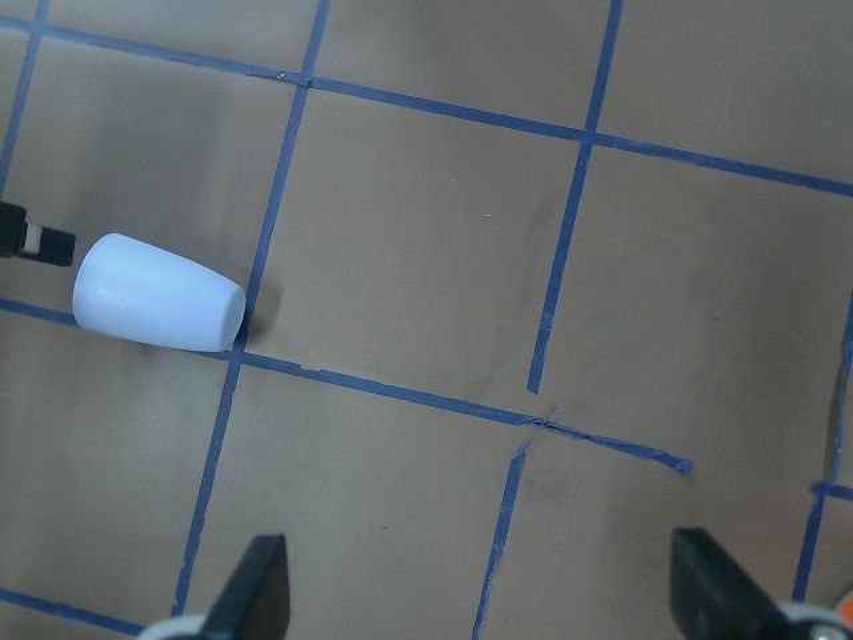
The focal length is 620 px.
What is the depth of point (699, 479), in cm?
49.3
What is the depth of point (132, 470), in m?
0.517
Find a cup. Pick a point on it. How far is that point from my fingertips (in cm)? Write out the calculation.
Where the fingertips would meet: pixel (475, 545), depth ≈ 16.0 cm
Cup: pixel (140, 292), depth ≈ 45.0 cm
Forward = object depth - fingertip depth = 45.0 - 16.0 = 29.0 cm
Right of the fingertips ≈ -22.2 cm
Down from the fingertips ≈ -7.9 cm
Distance = √(forward² + right² + down²) = √(29.0² + (-22.2)² + (-7.9)²) = 37.4 cm
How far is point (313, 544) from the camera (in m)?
0.507
